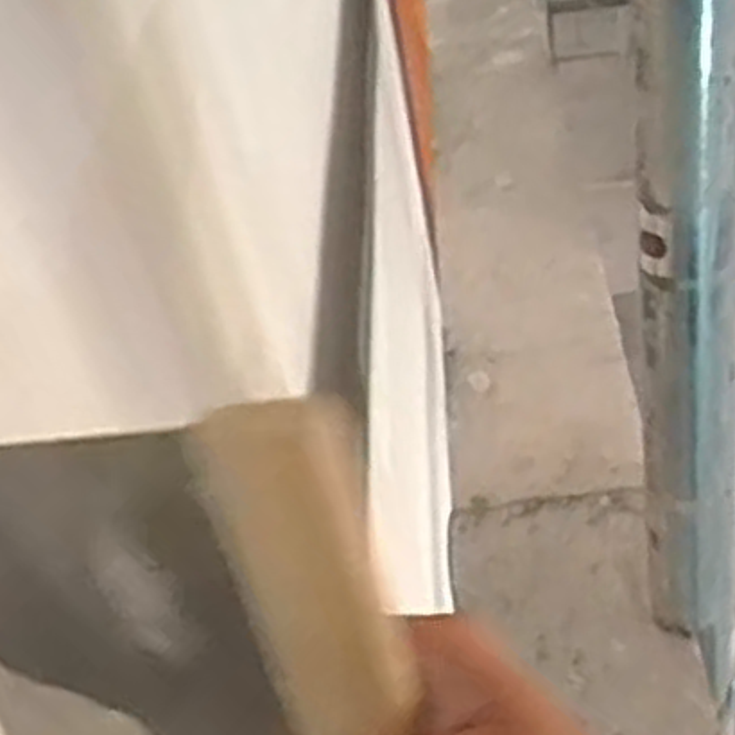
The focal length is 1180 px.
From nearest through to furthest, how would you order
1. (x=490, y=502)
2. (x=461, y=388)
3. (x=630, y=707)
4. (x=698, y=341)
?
(x=698, y=341) < (x=630, y=707) < (x=490, y=502) < (x=461, y=388)

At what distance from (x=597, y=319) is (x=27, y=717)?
2.337 feet

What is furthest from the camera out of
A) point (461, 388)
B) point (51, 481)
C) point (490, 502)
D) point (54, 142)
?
point (461, 388)

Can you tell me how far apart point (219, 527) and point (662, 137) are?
32.0 cm

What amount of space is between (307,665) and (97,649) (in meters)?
0.057

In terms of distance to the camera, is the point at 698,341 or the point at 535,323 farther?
the point at 535,323

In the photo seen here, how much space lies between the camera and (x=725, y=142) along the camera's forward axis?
0.513m

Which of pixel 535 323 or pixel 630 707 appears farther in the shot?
pixel 535 323

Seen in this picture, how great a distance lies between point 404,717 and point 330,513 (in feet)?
0.216

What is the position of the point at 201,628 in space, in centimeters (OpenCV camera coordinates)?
(-4.1, 6.6, 31.0)

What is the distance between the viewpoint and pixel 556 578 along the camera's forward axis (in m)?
0.768

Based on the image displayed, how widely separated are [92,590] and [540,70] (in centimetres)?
109.2

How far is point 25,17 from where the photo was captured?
18.88 inches

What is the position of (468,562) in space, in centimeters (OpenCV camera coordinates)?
(6.9, 13.2, 79.8)

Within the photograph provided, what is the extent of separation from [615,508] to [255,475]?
573 mm

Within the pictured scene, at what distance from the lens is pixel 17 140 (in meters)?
0.453

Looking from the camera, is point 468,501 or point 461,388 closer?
point 468,501

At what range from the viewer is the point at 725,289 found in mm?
566

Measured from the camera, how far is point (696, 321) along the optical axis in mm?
574

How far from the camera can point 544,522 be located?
2.646ft

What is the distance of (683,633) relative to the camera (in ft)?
2.352

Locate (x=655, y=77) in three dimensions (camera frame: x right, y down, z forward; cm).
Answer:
(12.5, -12.6, 50.1)

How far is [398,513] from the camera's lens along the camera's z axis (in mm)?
1344
